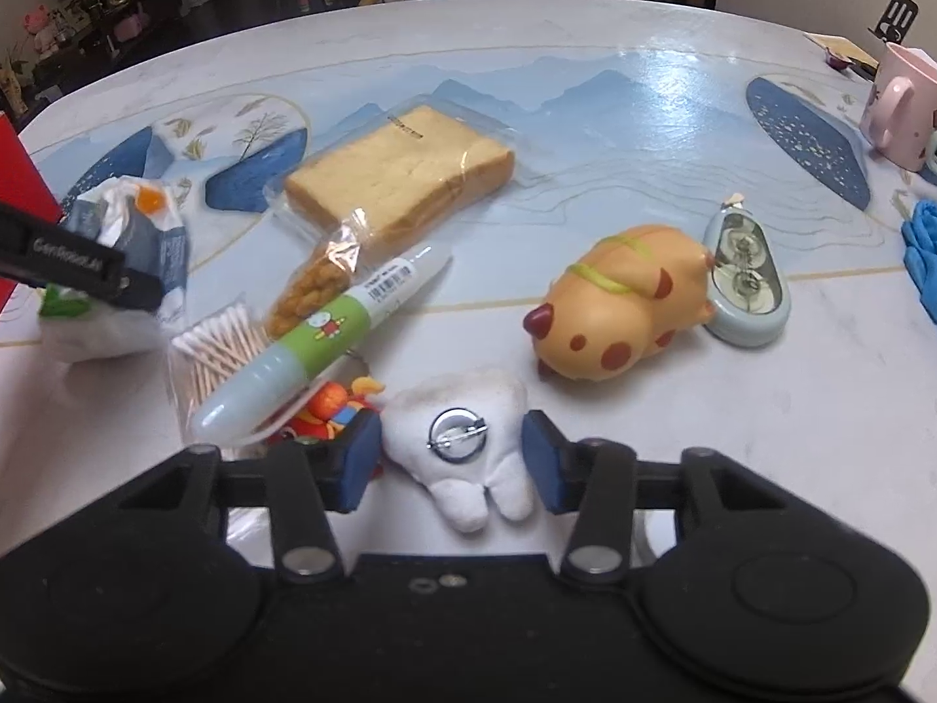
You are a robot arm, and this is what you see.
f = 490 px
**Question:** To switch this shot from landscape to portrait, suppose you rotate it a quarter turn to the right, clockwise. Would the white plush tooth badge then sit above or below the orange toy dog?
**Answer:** Above

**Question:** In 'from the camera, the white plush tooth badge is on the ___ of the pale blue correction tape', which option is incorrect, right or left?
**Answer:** Right

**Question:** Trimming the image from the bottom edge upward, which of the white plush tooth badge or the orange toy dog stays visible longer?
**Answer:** The orange toy dog

